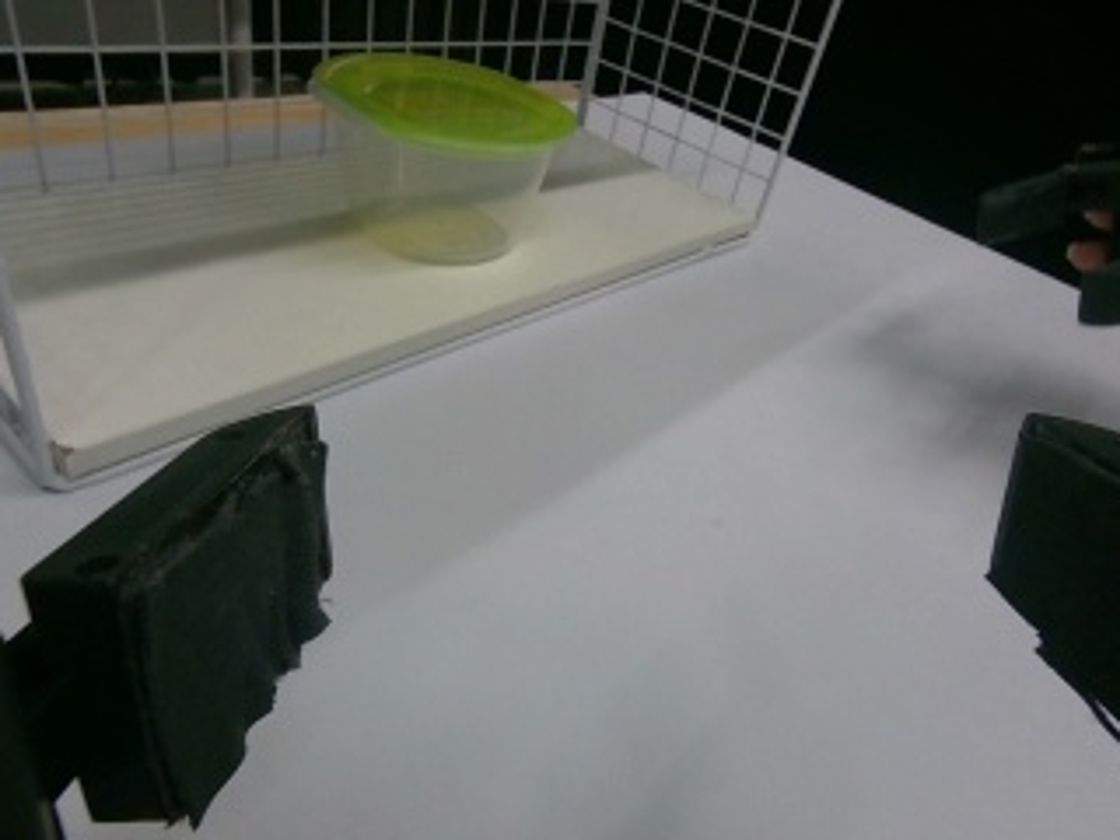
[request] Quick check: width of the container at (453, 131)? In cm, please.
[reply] The true width of the container at (453, 131) is 9.1cm.
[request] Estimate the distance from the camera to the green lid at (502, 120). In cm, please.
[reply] Along the camera's viewing axis, the green lid at (502, 120) is 32.3cm out.
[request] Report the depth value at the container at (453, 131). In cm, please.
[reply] Along the camera's viewing axis, the container at (453, 131) is 29.1cm out.
